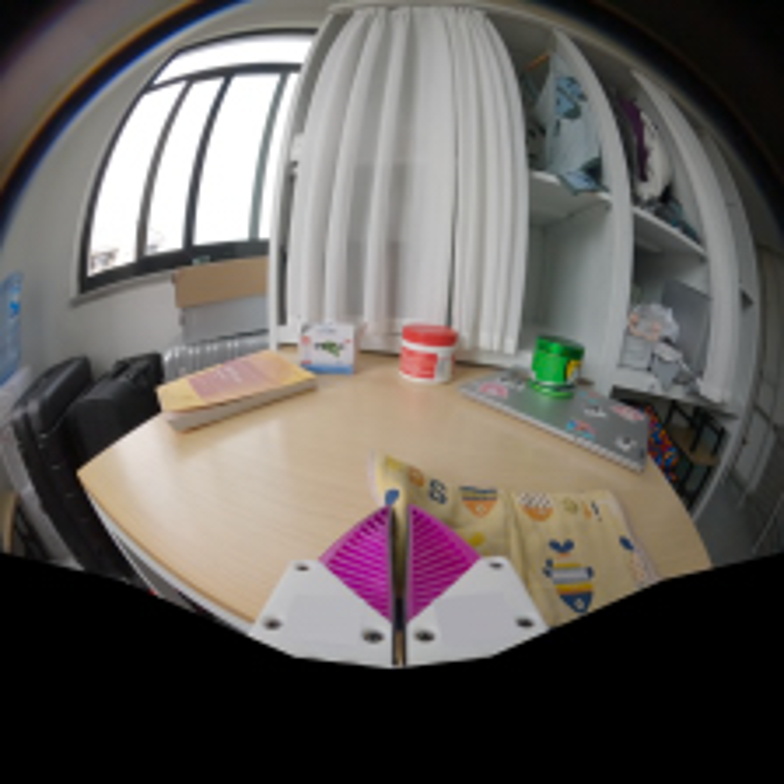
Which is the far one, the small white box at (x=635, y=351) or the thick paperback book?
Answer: the small white box
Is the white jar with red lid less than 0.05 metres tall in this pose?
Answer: no
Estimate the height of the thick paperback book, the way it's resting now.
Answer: 0.029 metres
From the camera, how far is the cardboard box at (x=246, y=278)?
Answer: 0.803 metres
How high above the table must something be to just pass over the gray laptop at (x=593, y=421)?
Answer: 0.020 metres
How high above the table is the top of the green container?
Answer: 0.103 metres
